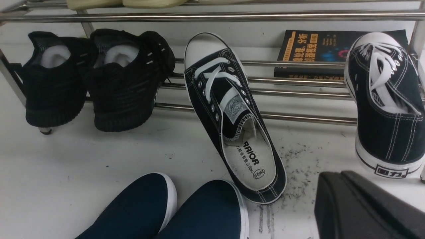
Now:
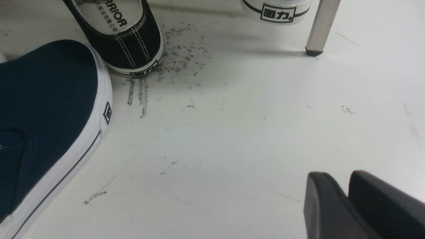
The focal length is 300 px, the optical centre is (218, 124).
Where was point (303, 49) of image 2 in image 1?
[418, 177]
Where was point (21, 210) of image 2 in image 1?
out of view
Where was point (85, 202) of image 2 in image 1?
out of view
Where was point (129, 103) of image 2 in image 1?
[260, 231]
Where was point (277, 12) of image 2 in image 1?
[390, 171]
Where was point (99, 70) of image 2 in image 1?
[241, 208]
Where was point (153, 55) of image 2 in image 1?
[279, 193]
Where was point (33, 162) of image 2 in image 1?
out of view
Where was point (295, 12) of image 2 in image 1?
[408, 171]
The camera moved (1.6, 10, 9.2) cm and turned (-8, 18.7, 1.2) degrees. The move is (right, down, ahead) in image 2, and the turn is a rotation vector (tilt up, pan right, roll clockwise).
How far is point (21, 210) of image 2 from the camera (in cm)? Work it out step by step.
Match in image 1: out of view, so can't triangulate
Estimated depth ≈ 19.5 cm
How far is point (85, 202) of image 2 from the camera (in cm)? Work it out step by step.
Match in image 1: out of view, so can't triangulate
Estimated depth ≈ 22.2 cm
